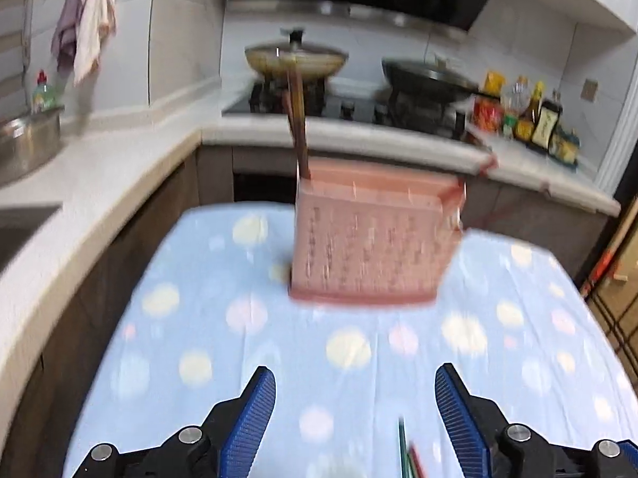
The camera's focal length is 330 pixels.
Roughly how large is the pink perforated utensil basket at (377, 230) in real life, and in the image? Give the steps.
Real size ≈ 15.9 cm
Opposite edges: (371, 305), (383, 164)
Size in the image = √((383 - 371)² + (305 - 164)²) = 142 px
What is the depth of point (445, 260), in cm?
36.0
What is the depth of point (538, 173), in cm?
79.9
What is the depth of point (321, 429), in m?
0.263
